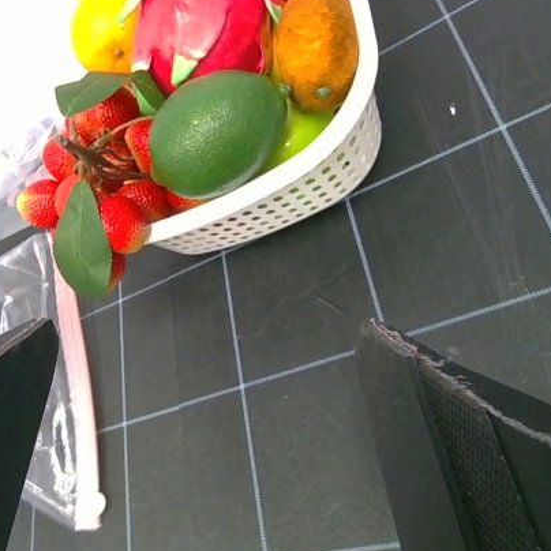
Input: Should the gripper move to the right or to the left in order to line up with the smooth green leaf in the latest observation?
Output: left
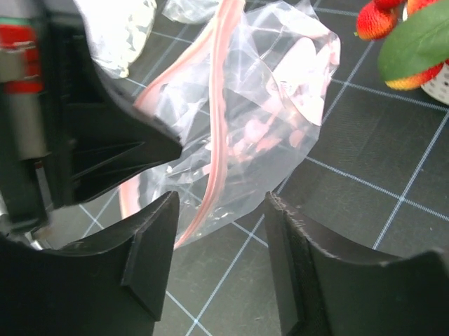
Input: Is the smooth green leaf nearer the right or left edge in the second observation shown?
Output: right
